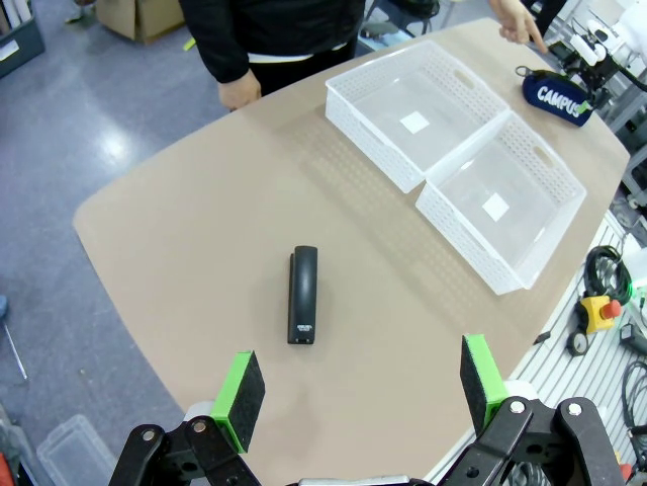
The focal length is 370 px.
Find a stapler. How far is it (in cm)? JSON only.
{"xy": [301, 296], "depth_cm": 42.1}
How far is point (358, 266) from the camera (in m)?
0.502
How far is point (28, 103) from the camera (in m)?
1.553
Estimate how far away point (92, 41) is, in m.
1.814
